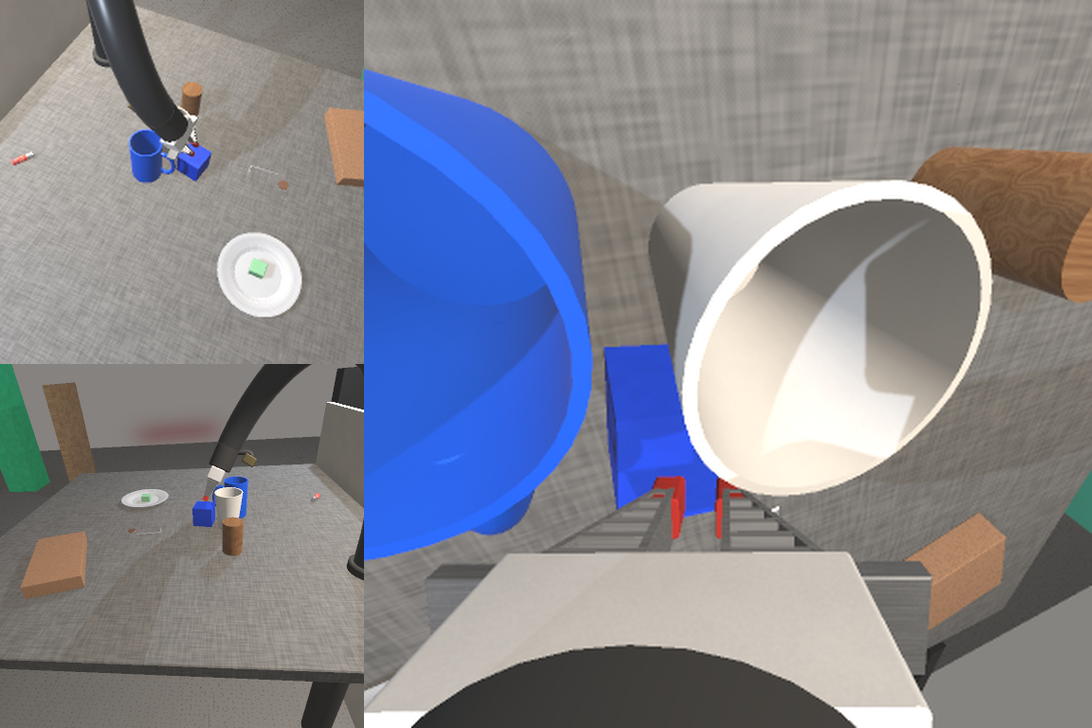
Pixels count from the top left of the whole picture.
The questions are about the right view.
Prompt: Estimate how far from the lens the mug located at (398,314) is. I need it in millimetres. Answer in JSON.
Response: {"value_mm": 125}

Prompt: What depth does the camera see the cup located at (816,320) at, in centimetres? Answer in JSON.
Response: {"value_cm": 14.8}

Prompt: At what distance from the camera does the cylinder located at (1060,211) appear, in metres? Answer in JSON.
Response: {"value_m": 0.135}

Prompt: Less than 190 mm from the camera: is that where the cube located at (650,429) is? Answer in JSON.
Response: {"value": true}

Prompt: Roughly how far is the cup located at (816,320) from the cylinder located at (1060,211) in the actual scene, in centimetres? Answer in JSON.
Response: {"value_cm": 9.2}

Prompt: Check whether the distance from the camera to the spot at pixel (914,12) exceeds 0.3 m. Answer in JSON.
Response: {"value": false}

